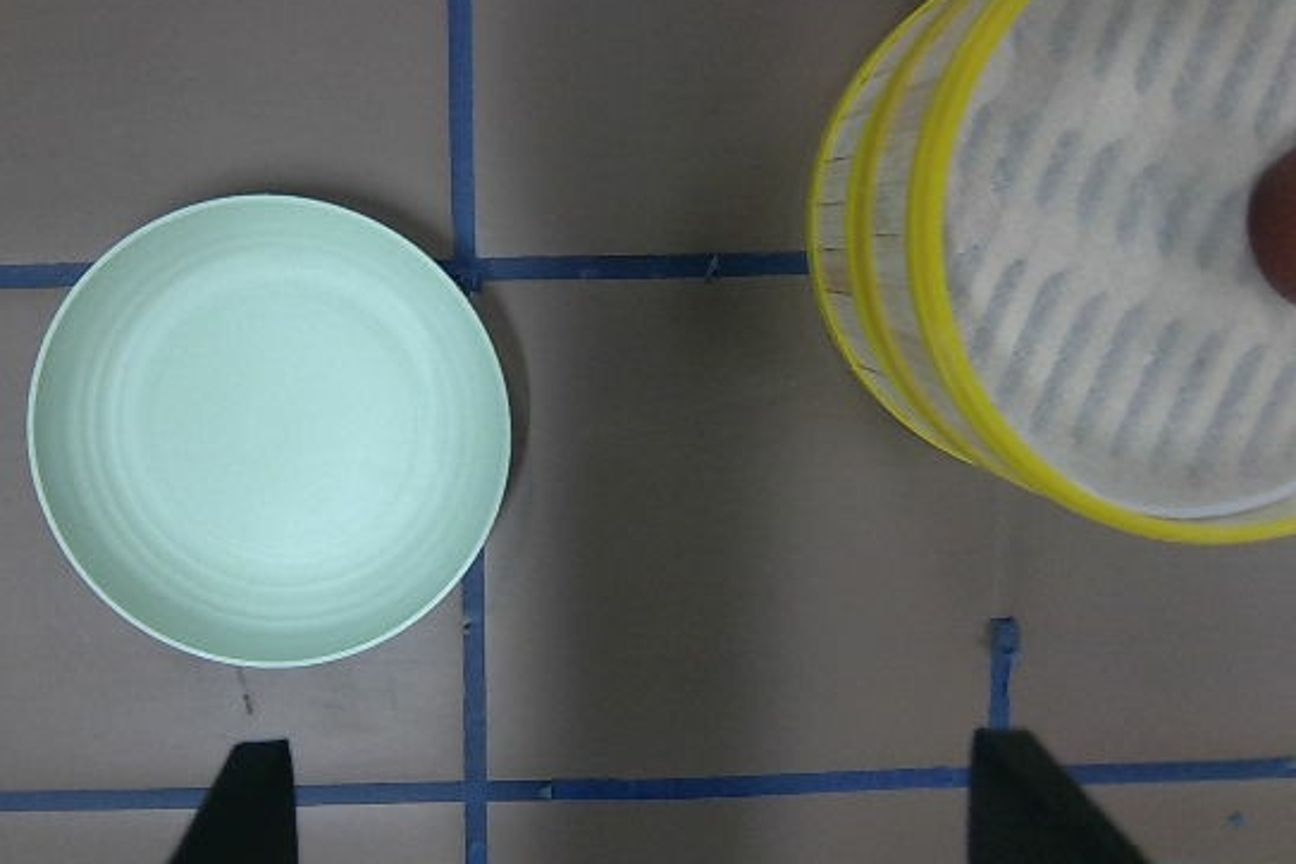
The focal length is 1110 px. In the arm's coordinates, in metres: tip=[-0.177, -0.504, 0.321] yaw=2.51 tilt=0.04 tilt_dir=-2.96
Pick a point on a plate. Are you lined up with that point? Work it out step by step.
Plate: pixel (268, 430)
Spot straight below the gripper: (550, 440)
Gap right in the picture ≈ -0.124 m
Gap up in the picture ≈ 0.008 m
Picture right, in the arm's axes = (cos(yaw), sin(yaw)) = (cos(2.51), sin(2.51)) = (-0.807, 0.590)
Picture up, in the arm's axes = (-sin(yaw), cos(yaw)) = (-0.590, -0.807)
Move = gap right × picture right + gap up × picture up = -0.124 × (-0.807, 0.590) + 0.008 × (-0.590, -0.807) = (0.095, -0.080) m
Goal = tip + move = (-0.177, -0.504) + (0.095, -0.080) = (-0.082, -0.584) m
Distance to move = √(0.095² + (-0.080)²) = 0.124 m
Lined up (within 0.02 m)? 0.124 ≥ 0.02, so no
